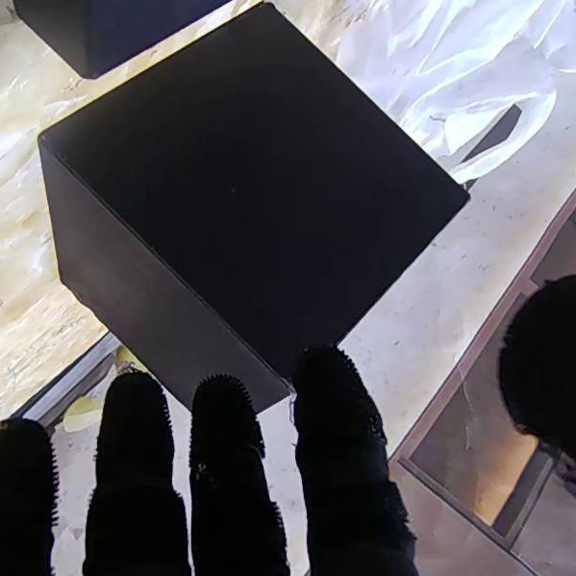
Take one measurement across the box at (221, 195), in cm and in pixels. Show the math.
True size ≈ 14.2 cm
Edges: (113, 89), (354, 327)
Size in the image = √((354 − 113)² + (327 − 89)²) = 339 px
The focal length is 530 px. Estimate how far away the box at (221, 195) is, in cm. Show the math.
Distance from the camera = focal length × true size ÷ size in the image = 530 × 14.2 ÷ 339 = 22.2 cm
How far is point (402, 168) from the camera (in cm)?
25.3
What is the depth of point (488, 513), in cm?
57.1
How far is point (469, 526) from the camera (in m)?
0.560
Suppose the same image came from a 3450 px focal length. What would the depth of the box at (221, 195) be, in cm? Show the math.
Distance from the camera = focal length × true size ÷ size in the image = 3450 × 14.2 ÷ 339 = 144.5 cm
